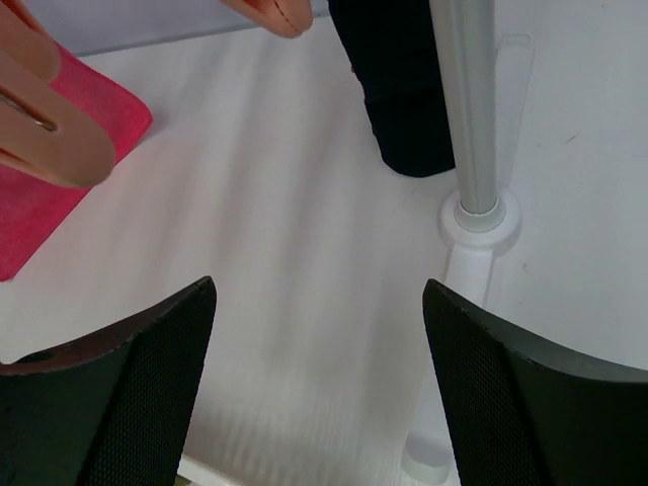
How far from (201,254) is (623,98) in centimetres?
39.8

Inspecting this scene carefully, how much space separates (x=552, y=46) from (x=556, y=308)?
0.248m

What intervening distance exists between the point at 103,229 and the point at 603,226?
500mm

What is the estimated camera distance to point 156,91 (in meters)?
0.547

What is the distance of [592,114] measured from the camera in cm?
32.2

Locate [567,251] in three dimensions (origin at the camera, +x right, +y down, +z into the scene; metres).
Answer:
(0.177, 0.006, 0.287)

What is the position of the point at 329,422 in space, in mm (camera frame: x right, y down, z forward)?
(3, 134, 295)

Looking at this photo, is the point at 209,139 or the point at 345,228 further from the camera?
the point at 209,139

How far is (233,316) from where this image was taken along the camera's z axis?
14.16 inches

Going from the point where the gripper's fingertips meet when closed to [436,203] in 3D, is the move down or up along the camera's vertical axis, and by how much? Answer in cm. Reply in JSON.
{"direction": "up", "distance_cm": 5.2}

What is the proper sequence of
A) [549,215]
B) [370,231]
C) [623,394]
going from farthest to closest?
[370,231]
[549,215]
[623,394]

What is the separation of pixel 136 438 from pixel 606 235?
317 mm

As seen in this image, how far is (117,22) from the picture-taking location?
0.604m

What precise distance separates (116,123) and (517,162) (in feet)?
1.470

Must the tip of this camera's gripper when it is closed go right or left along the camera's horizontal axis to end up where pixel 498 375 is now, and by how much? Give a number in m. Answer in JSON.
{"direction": "right", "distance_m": 0.040}

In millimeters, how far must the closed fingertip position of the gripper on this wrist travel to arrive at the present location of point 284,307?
204

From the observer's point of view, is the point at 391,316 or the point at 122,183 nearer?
the point at 391,316

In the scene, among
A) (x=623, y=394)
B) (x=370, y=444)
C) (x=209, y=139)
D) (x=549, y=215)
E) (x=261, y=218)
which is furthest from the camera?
(x=209, y=139)

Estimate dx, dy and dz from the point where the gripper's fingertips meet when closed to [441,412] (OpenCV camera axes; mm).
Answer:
(78, 92, 105)

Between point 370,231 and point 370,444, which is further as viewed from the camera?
point 370,231

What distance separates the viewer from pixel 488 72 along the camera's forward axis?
0.564 ft

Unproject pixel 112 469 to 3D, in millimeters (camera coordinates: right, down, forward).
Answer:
(-43, 46, 80)

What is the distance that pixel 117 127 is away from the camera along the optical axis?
0.483 metres

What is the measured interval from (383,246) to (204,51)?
1.331ft

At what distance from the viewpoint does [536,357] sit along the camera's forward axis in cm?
7.8

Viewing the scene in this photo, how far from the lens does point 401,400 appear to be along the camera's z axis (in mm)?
285

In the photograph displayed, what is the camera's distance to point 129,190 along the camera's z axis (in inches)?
18.91
